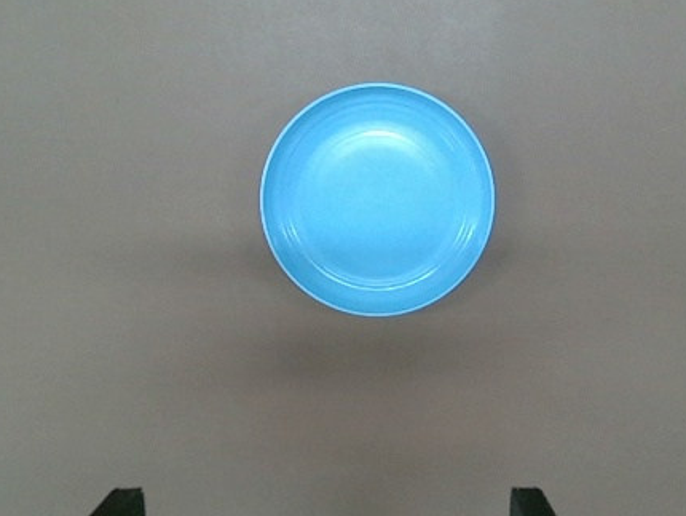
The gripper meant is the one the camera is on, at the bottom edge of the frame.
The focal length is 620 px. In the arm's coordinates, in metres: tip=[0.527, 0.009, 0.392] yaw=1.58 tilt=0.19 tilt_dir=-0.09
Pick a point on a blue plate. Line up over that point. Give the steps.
Blue plate: pixel (378, 197)
Going straight down, the gripper lands at: (364, 218)
Offset right in the picture ≈ 0.013 m
Offset up in the picture ≈ 0.018 m
Picture right, in the arm's axes = (cos(yaw), sin(yaw)) = (cos(1.58), sin(1.58)) = (-0.009, 1.000)
Picture up, in the arm's axes = (-sin(yaw), cos(yaw)) = (-1.000, -0.009)
Move = offset right × picture right + offset up × picture up = 0.013 × (-0.009, 1.000) + 0.018 × (-1.000, -0.009) = (-0.018, 0.013) m
New position = tip + move = (0.527, 0.009) + (-0.018, 0.013) = (0.509, 0.022) m
Length of the move = √((-0.018)² + 0.013²) = 0.022 m
Lined up before the move (within 0.02 m)? 0.022 ≥ 0.02, so no
